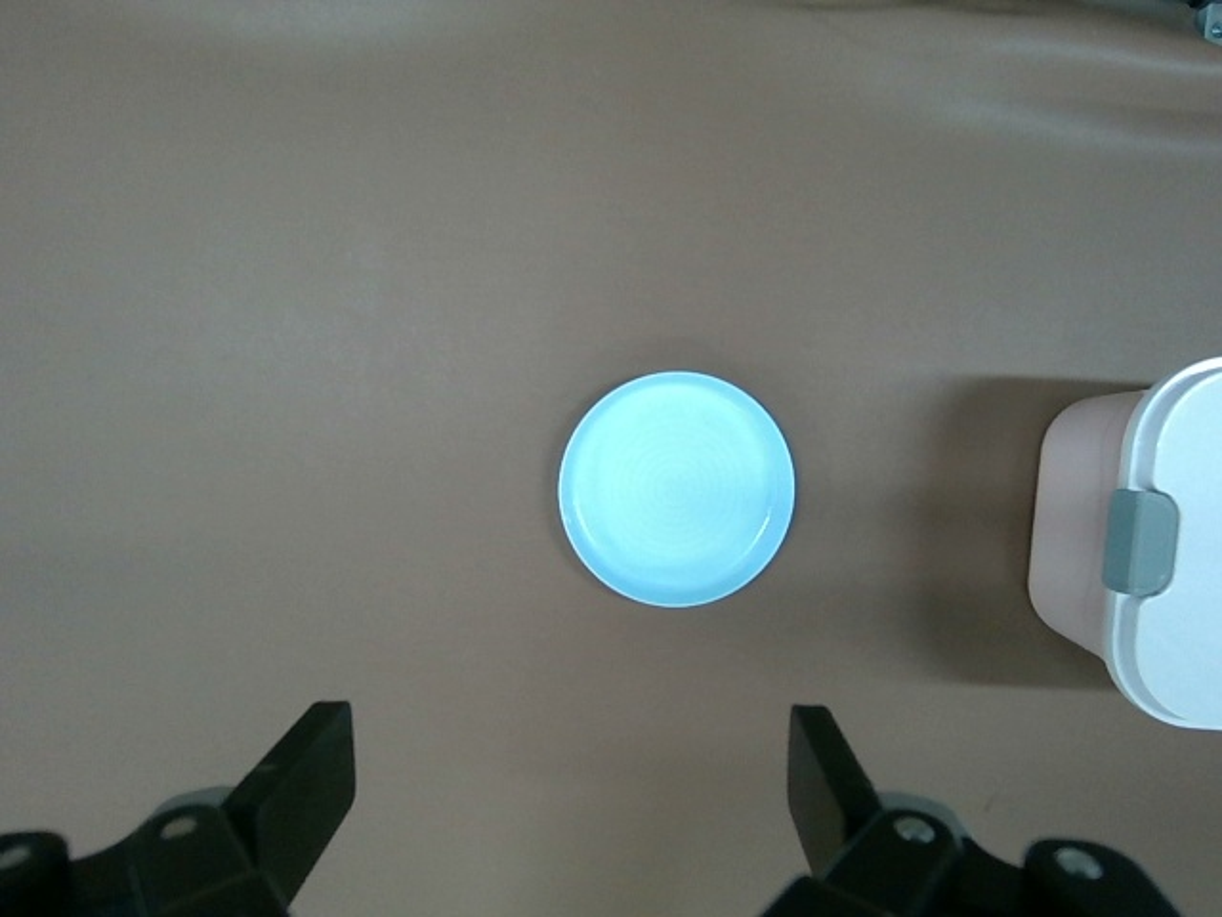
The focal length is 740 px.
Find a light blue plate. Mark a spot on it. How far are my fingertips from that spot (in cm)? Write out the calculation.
Where the fingertips would meet: pixel (570, 746), depth ≈ 16.4 cm
Light blue plate: pixel (676, 469), depth ≈ 59.6 cm
Forward = object depth - fingertip depth = 59.6 - 16.4 = 43.2 cm
Right of the fingertips ≈ 5.8 cm
Down from the fingertips ≈ -6.0 cm
Total distance = √(forward² + right² + down²) = √(43.2² + 5.8² + (-6.0)²) = 44.0 cm
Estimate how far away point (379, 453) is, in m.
0.591
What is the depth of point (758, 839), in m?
0.625
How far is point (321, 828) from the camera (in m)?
0.136
